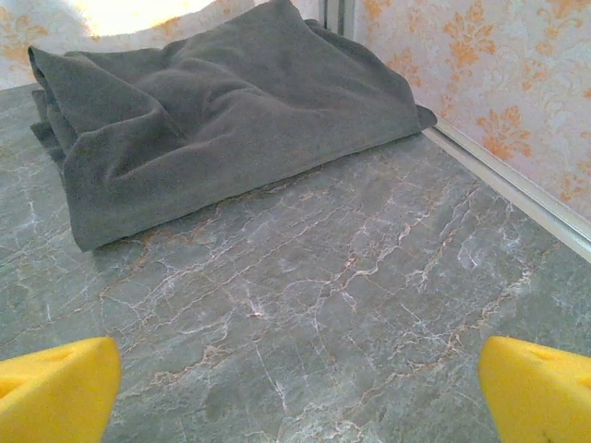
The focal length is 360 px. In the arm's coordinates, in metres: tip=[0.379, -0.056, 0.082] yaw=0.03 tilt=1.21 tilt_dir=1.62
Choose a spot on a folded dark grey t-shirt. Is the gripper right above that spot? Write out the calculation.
Folded dark grey t-shirt: pixel (212, 111)
Going straight down, the gripper lands at: (311, 425)
Gap right in the picture ≈ -0.061 m
Gap up in the picture ≈ 0.186 m
Picture right, in the arm's axes = (cos(yaw), sin(yaw)) = (cos(0.03), sin(0.03)) = (1.000, 0.030)
Picture up, in the arm's axes = (-sin(yaw), cos(yaw)) = (-0.030, 1.000)
Move = gap right · picture right + gap up · picture up = -0.061 · (1.000, 0.030) + 0.186 · (-0.030, 1.000) = (-0.067, 0.184) m
New position = tip + move = (0.379, -0.056) + (-0.067, 0.184) = (0.312, 0.128) m
Length of the move = √((-0.067)² + 0.184²) = 0.196 m
Lined up (within 0.02 m)? 0.196 ≥ 0.02, so no
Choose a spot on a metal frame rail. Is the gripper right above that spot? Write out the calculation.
Metal frame rail: pixel (518, 185)
Going straight down, the gripper lands at: (311, 425)
Gap right in the picture ≈ 0.144 m
Gap up in the picture ≈ 0.145 m
Picture right, in the arm's axes = (cos(yaw), sin(yaw)) = (cos(0.03), sin(0.03)) = (1.000, 0.030)
Picture up, in the arm's axes = (-sin(yaw), cos(yaw)) = (-0.030, 1.000)
Move = gap right · picture right + gap up · picture up = 0.144 · (1.000, 0.030) + 0.145 · (-0.030, 1.000) = (0.140, 0.149) m
New position = tip + move = (0.379, -0.056) + (0.140, 0.149) = (0.519, 0.093) m
Length of the move = √(0.140² + 0.149²) = 0.204 m
Lined up (within 0.02 m)? 0.204 ≥ 0.02, so no
